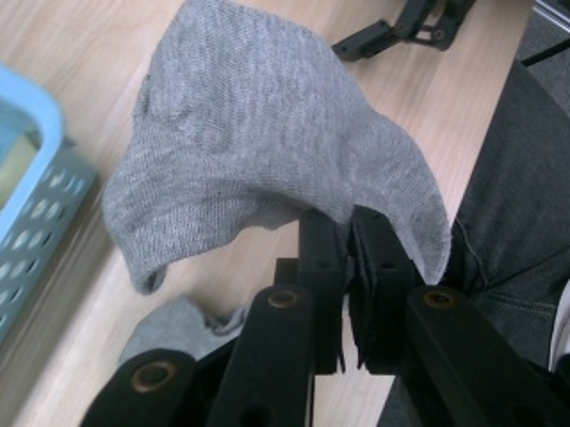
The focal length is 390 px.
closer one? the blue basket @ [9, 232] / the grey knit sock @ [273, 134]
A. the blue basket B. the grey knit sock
B
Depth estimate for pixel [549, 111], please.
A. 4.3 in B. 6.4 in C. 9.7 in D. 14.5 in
D
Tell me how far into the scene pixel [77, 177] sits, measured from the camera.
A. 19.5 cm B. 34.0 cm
A
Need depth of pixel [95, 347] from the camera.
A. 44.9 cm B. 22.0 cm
B
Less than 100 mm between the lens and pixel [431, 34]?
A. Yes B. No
B
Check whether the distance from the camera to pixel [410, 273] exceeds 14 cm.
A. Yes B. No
B
